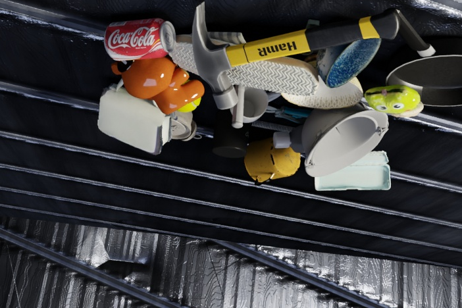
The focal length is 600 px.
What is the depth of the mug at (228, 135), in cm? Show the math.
Endpoints: (229, 110), (229, 158)
Real size ≈ 10.8 cm
Size in the image = 158 - 110 = 48 px
Distance = focal length * real size / size in the image = 600 * 10.8 / 48 = 135.0 cm
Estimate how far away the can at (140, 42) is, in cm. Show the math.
Endpoints: (104, 43), (176, 36)
Real size ≈ 11.8 cm
Size in the image = sqrt((176 - 104)^2 + (43 - 36)^2) = 72 px
Distance = focal length * real size / size in the image = 600 * 11.8 / 72 = 98.3 cm
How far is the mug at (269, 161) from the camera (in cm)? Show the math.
Endpoints: (244, 160), (301, 160)
Real size ≈ 13.2 cm
Size in the image = 301 - 244 = 57 px
Distance = focal length * real size / size in the image = 600 * 13.2 / 57 = 138.9 cm
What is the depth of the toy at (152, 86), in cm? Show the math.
Endpoints: (118, 62), (192, 102)
Real size ≈ 15.2 cm
Size in the image = sqrt((192 - 118)^2 + (102 - 62)^2) = 84 px
Distance = focal length * real size / size in the image = 600 * 15.2 / 84 = 108.6 cm
